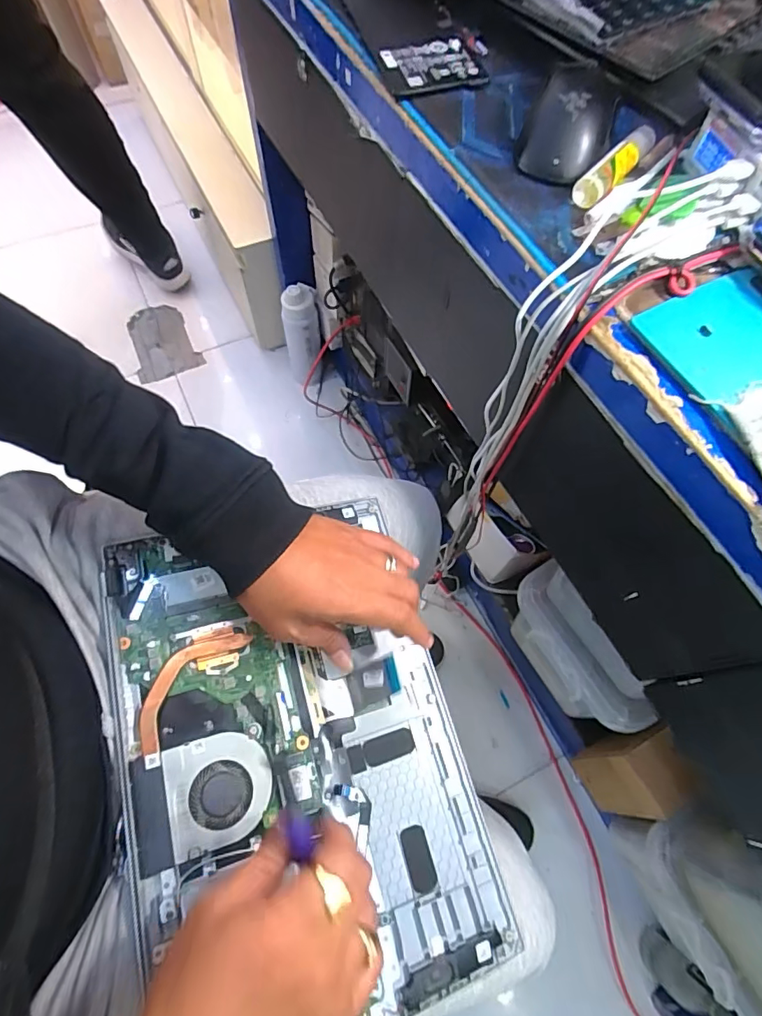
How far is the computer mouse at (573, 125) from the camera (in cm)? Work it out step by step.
Endpoints: (594, 67), (541, 182)
Real size ≈ 9.7 cm
Size in the image = sqrt((594 - 541)^2 + (182 - 67)^2) = 127 px
Focal length ≈ 490 px
Distance = focal length * real size / size in the image = 490 * 9.7 / 127 = 37.4 cm
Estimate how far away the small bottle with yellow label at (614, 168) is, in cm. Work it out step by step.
Endpoints: (574, 204), (654, 130)
Real size ≈ 8.1 cm
Size in the image = sqrt((654 - 574)^2 + (204 - 130)^2) = 109 px
Distance = focal length * real size / size in the image = 490 * 8.1 / 109 = 36.4 cm
